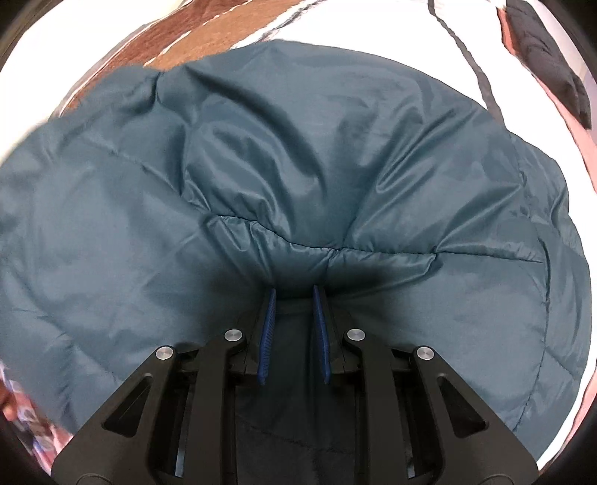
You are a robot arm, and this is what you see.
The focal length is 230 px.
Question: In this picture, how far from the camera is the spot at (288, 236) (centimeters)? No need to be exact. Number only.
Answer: 12

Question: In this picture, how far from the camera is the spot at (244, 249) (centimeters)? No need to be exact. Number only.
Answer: 12

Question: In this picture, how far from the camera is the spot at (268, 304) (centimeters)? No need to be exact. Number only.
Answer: 10

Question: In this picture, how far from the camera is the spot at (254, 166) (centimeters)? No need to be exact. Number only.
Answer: 12

